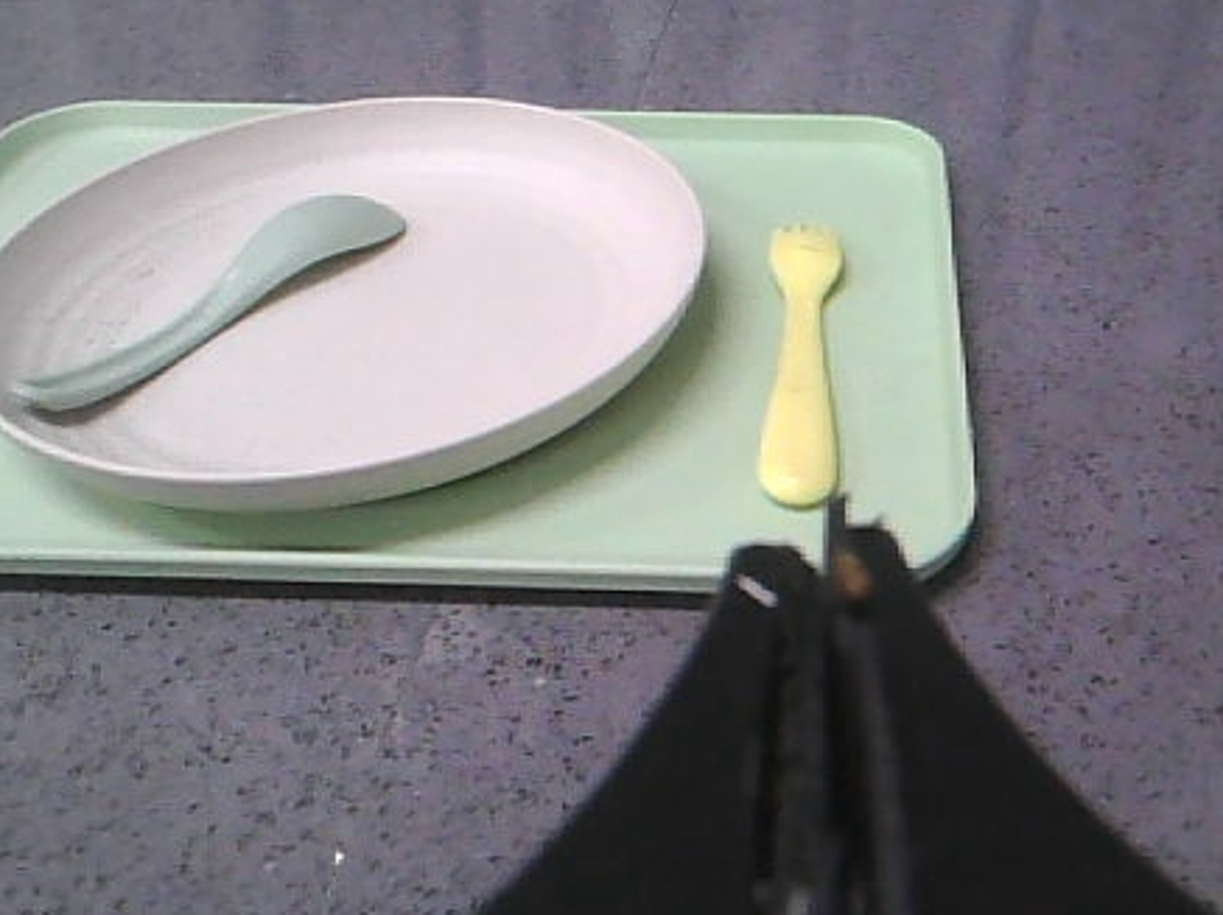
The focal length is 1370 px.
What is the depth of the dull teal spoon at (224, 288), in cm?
44.2
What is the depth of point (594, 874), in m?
0.069
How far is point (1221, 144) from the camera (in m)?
0.571
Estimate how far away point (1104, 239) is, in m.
0.504
